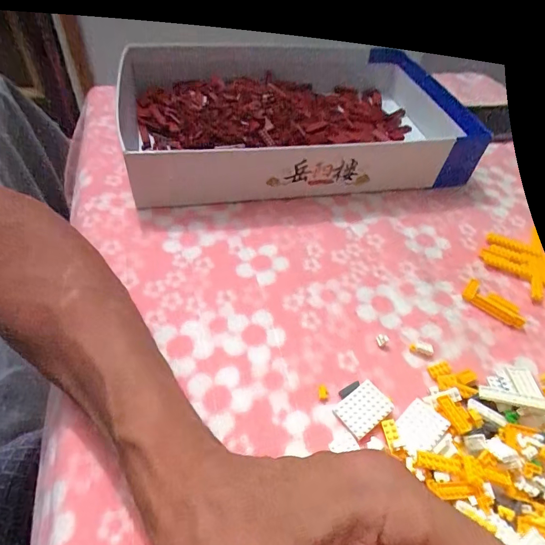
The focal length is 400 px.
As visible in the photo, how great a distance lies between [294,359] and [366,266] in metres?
0.12

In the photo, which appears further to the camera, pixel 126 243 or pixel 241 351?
pixel 126 243

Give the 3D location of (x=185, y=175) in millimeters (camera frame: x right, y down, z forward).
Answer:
(-75, -84, 343)

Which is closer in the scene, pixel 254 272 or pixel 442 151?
pixel 254 272

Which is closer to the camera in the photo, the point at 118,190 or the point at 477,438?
the point at 477,438

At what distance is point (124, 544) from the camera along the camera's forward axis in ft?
0.64

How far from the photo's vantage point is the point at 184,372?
0.26 m

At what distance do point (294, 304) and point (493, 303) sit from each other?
0.539 ft

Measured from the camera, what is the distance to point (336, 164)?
0.38 metres

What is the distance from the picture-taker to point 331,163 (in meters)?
0.37

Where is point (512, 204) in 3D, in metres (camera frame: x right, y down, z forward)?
(0.260, -0.073, 0.428)

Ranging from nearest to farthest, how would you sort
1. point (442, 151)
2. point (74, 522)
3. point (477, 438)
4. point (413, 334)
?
point (74, 522) < point (477, 438) < point (413, 334) < point (442, 151)

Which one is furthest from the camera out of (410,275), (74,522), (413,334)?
(410,275)

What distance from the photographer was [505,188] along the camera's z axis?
44.8 cm

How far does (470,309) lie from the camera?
31.9 centimetres

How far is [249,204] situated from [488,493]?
11.19 inches

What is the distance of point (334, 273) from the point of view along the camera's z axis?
332 mm

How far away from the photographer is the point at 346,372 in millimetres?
270

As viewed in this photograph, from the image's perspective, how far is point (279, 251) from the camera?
0.34 meters

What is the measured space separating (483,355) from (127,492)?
25.3cm

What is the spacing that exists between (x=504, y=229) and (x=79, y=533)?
417 millimetres

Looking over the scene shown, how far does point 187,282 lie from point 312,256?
10.9 centimetres

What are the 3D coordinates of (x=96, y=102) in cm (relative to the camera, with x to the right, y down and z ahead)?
(-22.0, -21.3, 49.4)
